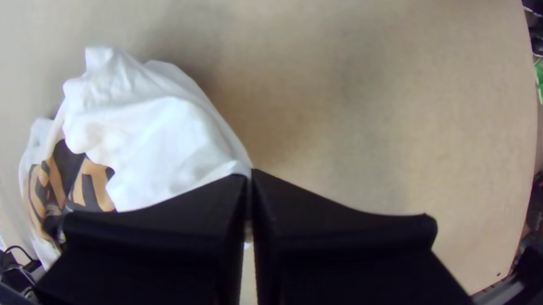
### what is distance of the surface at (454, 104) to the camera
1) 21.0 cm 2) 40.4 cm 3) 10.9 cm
1

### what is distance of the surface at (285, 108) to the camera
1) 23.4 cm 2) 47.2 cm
1

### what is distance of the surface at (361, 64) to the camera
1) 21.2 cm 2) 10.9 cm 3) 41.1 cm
1

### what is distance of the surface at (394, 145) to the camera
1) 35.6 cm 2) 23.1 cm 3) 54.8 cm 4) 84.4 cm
2

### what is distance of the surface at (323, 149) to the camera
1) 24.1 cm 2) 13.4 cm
1

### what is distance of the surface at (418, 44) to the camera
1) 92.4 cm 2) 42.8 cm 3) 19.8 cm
3

